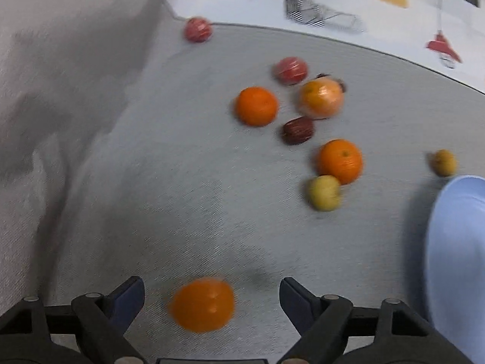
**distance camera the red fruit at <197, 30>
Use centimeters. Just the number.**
28.5

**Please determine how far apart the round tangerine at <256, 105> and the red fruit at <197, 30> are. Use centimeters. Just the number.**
14.8

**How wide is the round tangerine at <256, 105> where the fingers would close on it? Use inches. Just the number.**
1.5

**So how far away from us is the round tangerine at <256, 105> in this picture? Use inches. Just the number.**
9.0

